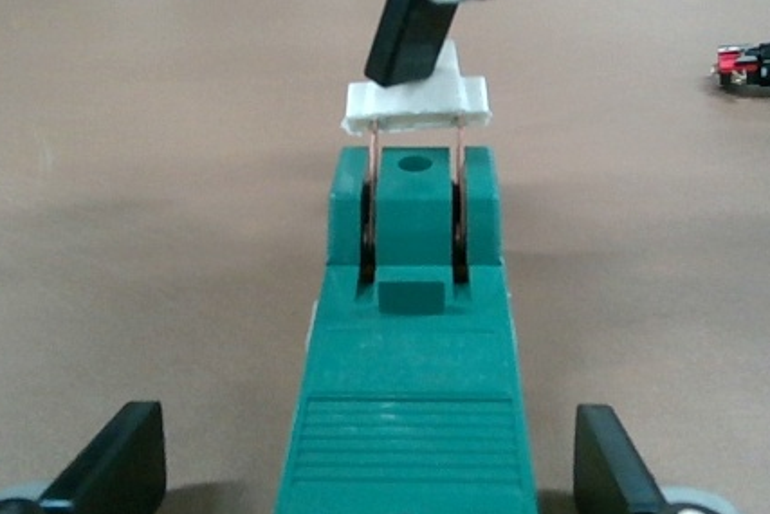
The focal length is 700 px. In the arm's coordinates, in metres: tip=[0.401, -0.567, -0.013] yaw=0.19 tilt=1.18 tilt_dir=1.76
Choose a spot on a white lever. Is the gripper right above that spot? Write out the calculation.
White lever: at (412, 105)
Going straight down, the gripper lands at: (369, 443)
Gap right in the picture ~ 0.011 m
Gap up in the picture ~ 0.065 m
Picture right, in the arm's axes = (cos(yaw), sin(yaw)) = (cos(0.19), sin(0.19)) = (0.982, 0.189)
Picture up, in the arm's axes = (-sin(yaw), cos(yaw)) = (-0.189, 0.982)
Move = gap right * picture right + gap up * picture up = 0.011 * (0.982, 0.189) + 0.065 * (-0.189, 0.982) = (-0.001, 0.066) m
New position = tip + move = (0.401, -0.567) + (-0.001, 0.066) = (0.400, -0.501) m
Distance to move = sqrt((-0.001)**2 + 0.066**2) = 0.066 m
Lined up (within 0.02 m)? 0.066 >= 0.02, so no
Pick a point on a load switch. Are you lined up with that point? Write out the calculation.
Load switch: at (408, 408)
Going straight down, the gripper lands at: (369, 443)
Gap right in the picture ~ 0.010 m
Gap up in the picture ~ -0.023 m, after correcting for the viewing angle (in raw pixels, the point is above the landing spot)
Picture right, in the arm's axes = (cos(yaw), sin(yaw)) = (cos(0.19), sin(0.19)) = (0.982, 0.189)
Picture up, in the arm's axes = (-sin(yaw), cos(yaw)) = (-0.189, 0.982)
Move = gap right * picture right + gap up * picture up = 0.010 * (0.982, 0.189) + (-0.023) * (-0.189, 0.982) = (0.014, -0.021) m
New position = tip + move = (0.401, -0.567) + (0.014, -0.021) = (0.415, -0.588) m
Distance to move = sqrt(0.014**2 + (-0.021)**2) = 0.025 m
Lined up (within 0.02 m)? 0.025 >= 0.02, so no
